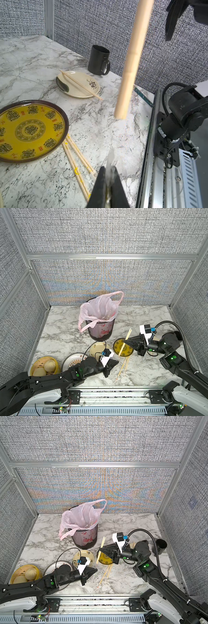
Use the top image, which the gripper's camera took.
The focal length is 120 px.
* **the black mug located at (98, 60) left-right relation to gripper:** left
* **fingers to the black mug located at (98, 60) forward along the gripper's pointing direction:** 0.447 m
